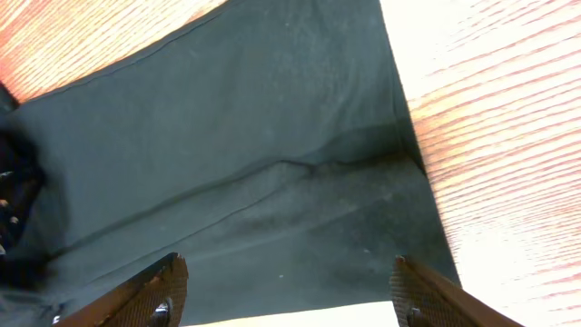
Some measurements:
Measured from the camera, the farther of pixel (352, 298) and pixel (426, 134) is pixel (352, 298).
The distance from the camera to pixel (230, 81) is 24.2 centimeters.
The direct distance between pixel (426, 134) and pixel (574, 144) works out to 8.7 centimeters.
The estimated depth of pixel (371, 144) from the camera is 22.2 centimeters.
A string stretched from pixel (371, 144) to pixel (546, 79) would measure 11.4 centimeters.
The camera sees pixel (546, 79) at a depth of 18.3 centimeters.
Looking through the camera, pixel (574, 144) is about 18.6 centimeters away.
